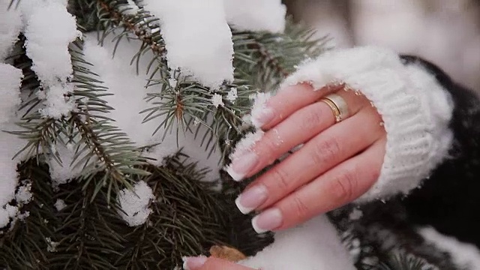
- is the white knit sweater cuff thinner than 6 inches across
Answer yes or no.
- Yes.
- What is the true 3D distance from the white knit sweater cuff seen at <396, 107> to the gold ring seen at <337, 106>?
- Around 1.3 inches.
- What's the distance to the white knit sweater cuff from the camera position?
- Around 15.9 inches.
